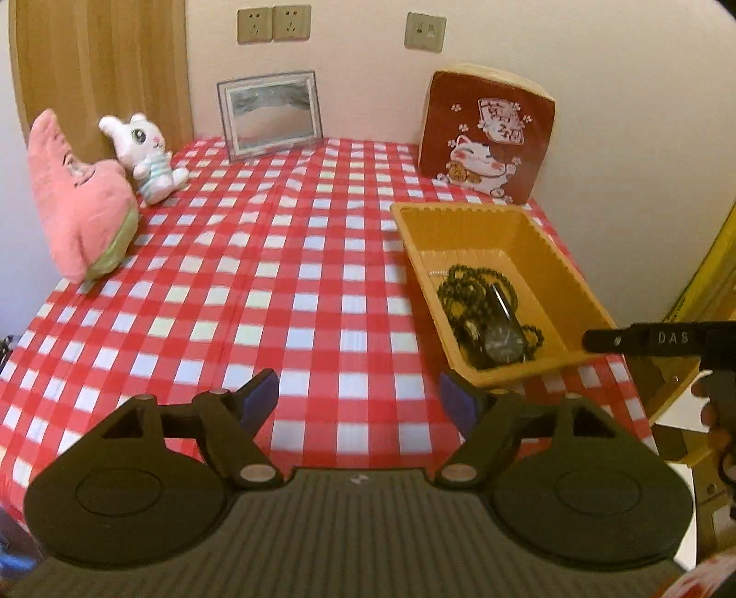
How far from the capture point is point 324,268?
442 mm

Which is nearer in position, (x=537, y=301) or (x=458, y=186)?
(x=537, y=301)

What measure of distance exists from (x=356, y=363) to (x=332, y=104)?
2.131ft

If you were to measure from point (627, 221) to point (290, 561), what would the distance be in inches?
49.12

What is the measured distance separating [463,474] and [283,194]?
1.861 ft

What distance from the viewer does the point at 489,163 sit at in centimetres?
58.2

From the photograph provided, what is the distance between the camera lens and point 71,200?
0.31 meters

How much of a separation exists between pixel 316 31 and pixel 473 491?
2.750ft

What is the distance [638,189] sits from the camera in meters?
0.78

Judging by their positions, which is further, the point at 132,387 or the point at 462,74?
the point at 462,74

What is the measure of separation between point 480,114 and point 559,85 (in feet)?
1.15

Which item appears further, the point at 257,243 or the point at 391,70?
the point at 391,70

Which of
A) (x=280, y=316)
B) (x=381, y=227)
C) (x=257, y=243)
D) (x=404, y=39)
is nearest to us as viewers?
(x=280, y=316)

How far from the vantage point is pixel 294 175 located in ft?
2.02

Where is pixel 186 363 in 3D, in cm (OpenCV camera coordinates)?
(-17.9, 7.5, 31.9)

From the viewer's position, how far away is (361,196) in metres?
0.58

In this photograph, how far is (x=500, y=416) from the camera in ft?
0.27

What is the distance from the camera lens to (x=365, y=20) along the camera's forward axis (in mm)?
584

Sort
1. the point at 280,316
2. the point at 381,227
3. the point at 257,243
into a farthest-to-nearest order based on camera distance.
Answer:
the point at 381,227 → the point at 257,243 → the point at 280,316

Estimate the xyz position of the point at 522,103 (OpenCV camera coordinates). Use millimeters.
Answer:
(285, -328, 483)

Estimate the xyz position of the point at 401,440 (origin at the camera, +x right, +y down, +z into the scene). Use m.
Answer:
(0.037, 0.130, 0.277)

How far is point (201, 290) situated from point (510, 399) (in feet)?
1.28

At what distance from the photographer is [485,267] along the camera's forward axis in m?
0.46
